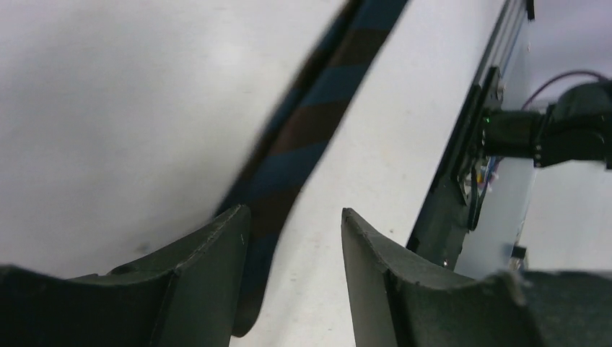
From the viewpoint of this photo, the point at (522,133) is 0.37 m away.
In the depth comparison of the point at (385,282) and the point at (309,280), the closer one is the point at (385,282).
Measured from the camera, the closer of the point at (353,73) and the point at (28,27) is the point at (28,27).
